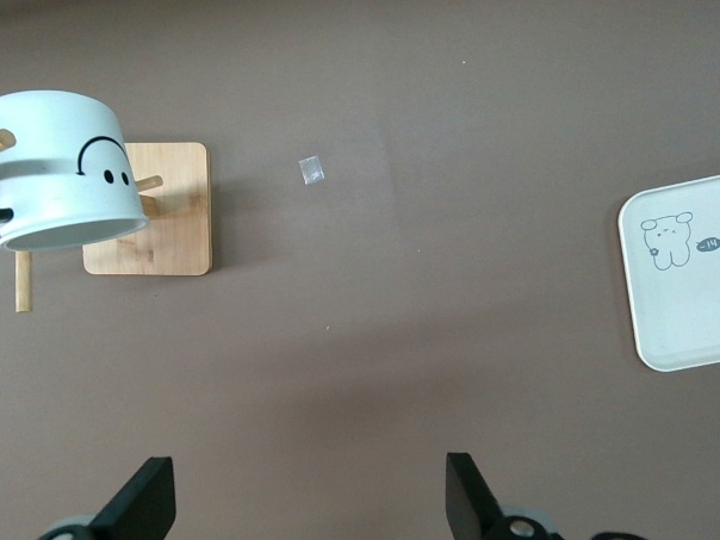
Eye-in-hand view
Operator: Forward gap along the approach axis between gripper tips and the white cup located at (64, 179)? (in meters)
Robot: Around 0.135 m
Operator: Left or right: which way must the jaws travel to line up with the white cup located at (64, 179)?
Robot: Left
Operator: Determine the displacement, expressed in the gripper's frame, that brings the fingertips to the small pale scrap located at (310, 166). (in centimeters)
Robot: Left by 2.9 cm, up by 17.8 cm and forward by 41.2 cm
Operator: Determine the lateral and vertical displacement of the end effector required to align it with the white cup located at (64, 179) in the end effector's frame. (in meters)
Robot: Left by 0.165 m and up by 0.121 m
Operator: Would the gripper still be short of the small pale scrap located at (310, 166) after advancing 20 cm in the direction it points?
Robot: Yes
